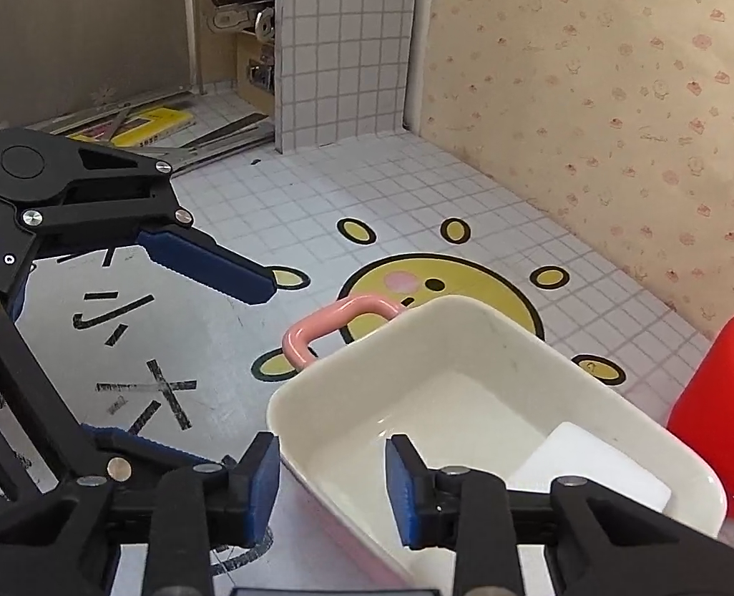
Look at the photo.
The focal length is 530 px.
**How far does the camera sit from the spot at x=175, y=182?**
about 394 mm

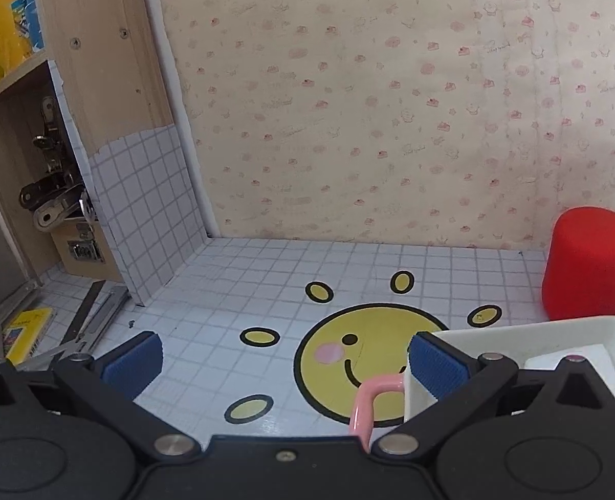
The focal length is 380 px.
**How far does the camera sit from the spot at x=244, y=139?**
about 370 mm

